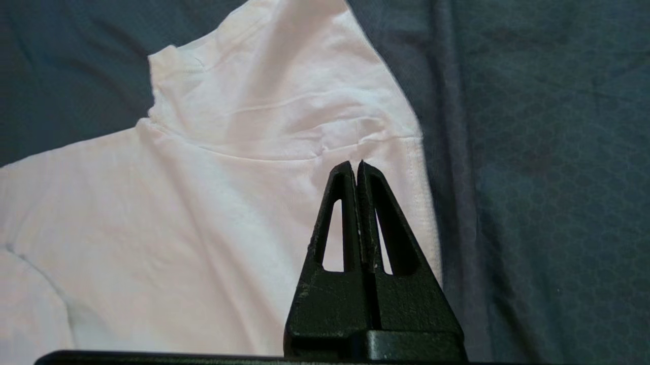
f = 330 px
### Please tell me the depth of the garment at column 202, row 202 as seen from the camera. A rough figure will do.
I'd say 10 inches.

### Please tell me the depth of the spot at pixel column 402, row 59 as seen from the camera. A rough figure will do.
I'd say 8 inches.

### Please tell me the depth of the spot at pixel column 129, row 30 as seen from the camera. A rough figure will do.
I'd say 14 inches.

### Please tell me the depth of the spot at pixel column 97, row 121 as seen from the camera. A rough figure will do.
I'd say 15 inches.

